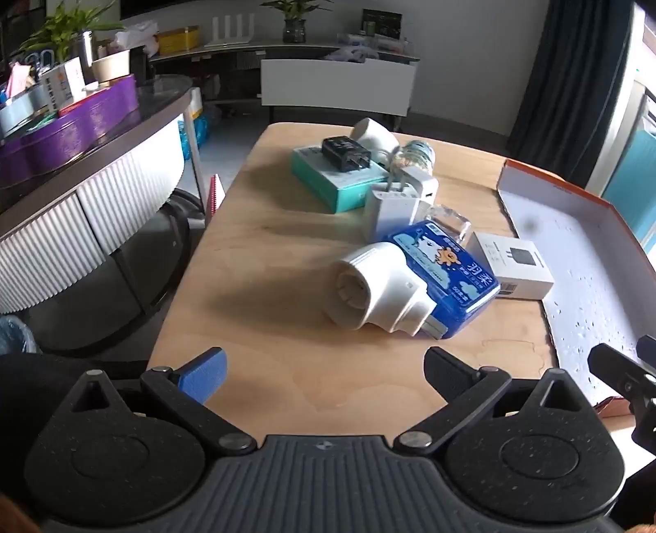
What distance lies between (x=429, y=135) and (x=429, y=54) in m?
0.420

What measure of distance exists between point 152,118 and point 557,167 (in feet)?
4.488

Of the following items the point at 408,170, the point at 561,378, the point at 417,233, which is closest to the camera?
the point at 561,378

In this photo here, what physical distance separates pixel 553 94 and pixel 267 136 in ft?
4.241

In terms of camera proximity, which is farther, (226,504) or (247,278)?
(247,278)

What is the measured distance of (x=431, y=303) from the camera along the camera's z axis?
177mm

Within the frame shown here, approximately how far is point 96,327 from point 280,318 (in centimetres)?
60.5

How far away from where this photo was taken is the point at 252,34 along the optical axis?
3.402 feet

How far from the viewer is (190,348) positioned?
18.7cm

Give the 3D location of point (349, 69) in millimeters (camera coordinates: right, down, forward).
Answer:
(77, -751, 893)

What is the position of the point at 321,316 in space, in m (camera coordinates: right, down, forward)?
(-0.004, 0.024, 0.211)

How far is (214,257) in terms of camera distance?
241 millimetres

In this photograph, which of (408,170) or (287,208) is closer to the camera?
(408,170)

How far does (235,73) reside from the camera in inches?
46.51

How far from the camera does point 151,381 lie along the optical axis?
0.270 ft

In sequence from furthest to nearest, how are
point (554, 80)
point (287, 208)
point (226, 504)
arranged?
point (554, 80) > point (287, 208) > point (226, 504)

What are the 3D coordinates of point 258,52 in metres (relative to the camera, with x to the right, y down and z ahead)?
(-0.267, -0.896, 0.929)

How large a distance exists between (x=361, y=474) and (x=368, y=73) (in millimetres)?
1159

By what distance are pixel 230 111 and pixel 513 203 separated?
1422mm

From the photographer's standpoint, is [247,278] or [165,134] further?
[165,134]

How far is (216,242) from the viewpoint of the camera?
252 mm

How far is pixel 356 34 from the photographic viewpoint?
40.58 inches

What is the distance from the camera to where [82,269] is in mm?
395
